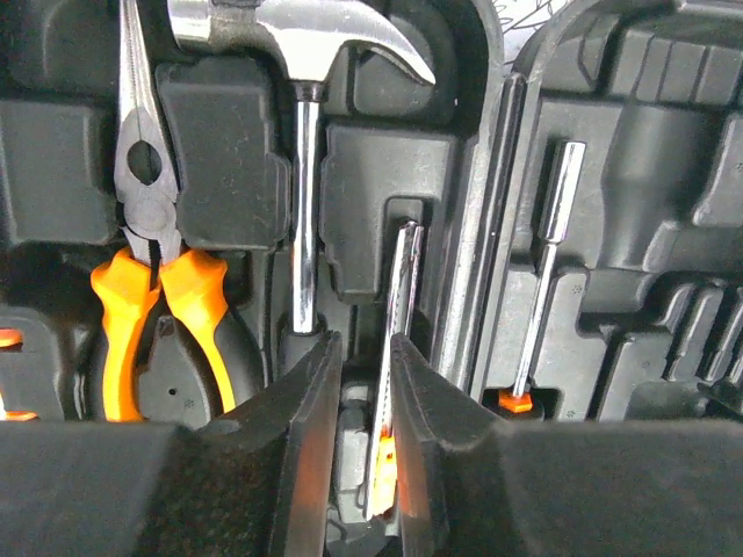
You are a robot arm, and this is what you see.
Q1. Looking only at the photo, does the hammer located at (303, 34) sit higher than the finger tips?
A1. Yes.

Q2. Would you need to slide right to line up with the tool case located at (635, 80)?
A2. yes

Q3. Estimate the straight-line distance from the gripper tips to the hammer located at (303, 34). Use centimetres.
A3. 9.2 centimetres, roughly.

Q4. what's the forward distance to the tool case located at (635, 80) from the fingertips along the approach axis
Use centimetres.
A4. Approx. 7.0 centimetres.

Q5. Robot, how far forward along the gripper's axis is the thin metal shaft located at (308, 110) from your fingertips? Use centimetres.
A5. About 4.1 centimetres, forward only.

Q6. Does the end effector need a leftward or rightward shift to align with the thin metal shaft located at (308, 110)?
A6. Hmm, left.

